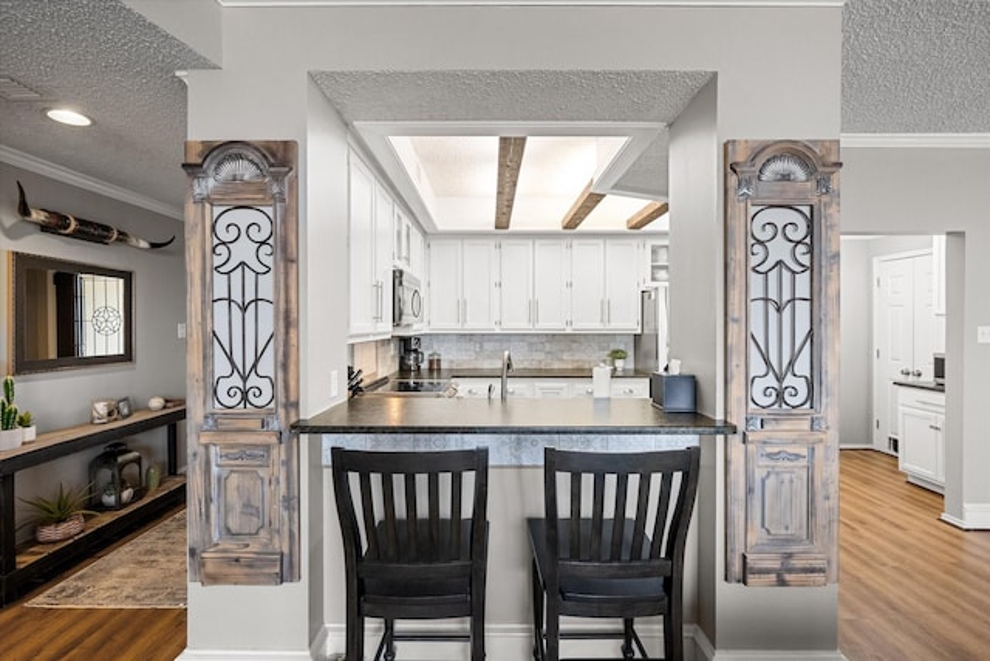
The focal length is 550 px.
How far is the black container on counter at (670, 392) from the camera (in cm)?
224.8
